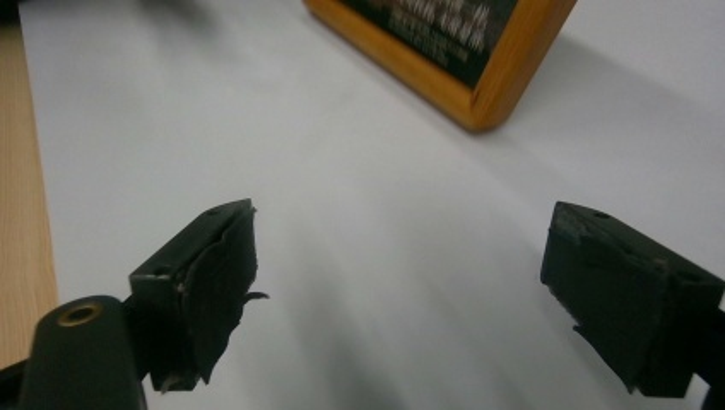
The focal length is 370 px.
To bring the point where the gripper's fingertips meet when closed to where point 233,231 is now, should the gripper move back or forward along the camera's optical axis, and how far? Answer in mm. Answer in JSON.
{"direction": "back", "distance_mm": 31}

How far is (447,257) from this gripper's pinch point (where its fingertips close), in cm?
4.2

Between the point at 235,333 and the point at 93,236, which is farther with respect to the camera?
the point at 93,236

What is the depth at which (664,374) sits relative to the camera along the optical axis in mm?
66

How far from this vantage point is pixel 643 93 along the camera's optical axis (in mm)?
191

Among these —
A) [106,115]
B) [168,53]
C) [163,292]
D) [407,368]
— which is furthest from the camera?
[168,53]

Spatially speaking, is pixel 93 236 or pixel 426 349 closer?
pixel 426 349

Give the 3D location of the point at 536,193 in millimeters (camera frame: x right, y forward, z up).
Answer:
(74, 158, 5)

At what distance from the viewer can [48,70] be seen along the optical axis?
240 mm

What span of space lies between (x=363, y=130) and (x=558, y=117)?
3.84 inches

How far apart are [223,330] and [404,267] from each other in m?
0.08

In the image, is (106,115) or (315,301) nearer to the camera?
(315,301)

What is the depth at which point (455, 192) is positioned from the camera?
16.2cm

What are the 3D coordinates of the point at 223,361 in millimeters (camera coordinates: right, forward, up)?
(-47, 126, -54)

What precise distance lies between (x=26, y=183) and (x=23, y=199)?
1.1cm

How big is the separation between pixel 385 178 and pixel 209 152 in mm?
90

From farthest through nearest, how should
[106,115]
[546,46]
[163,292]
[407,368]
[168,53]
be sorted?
[168,53]
[106,115]
[546,46]
[407,368]
[163,292]

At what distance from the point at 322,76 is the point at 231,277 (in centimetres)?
16.6

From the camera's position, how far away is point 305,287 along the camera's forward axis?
14.0 centimetres

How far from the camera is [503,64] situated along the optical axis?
0.15 meters

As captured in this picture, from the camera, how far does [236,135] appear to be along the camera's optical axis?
192 millimetres

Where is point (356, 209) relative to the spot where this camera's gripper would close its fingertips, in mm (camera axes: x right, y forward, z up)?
(-11, 48, 5)

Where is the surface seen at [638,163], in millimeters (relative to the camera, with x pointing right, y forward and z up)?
(123, 164, 18)

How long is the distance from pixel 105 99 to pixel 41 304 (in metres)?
0.13

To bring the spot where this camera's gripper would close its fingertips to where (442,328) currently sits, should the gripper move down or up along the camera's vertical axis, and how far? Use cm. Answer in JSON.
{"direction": "down", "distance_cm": 3.6}

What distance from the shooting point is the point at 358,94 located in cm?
20.5

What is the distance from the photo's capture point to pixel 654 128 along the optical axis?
0.18 m
